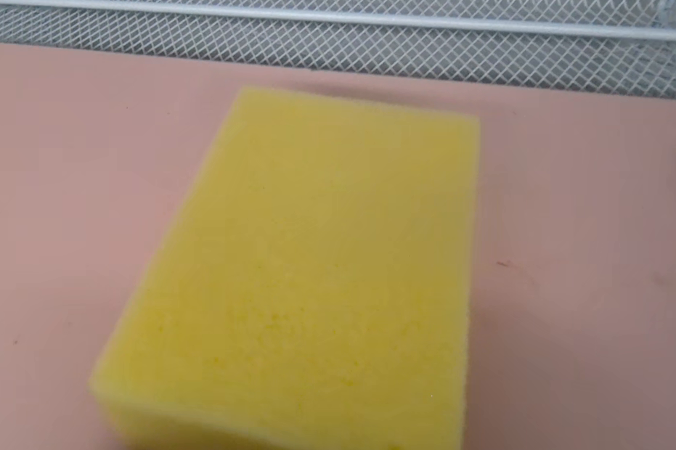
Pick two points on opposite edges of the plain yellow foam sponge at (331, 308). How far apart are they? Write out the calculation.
Real size ≈ 6.8 cm
Edge pixels: (141, 281), (468, 328)
Size in the image = √((468 - 141)² + (328 - 281)²) = 330 px
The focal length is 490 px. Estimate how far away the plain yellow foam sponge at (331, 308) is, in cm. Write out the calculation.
Distance from the camera = focal length × real size / size in the image = 490 × 6.8 / 330 = 10.1 cm
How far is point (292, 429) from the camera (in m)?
0.08
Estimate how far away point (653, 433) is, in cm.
11.0
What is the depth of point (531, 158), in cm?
16.4
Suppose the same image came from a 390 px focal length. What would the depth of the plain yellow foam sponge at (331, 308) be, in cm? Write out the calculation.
Distance from the camera = focal length × real size / size in the image = 390 × 6.8 / 330 = 8.0 cm
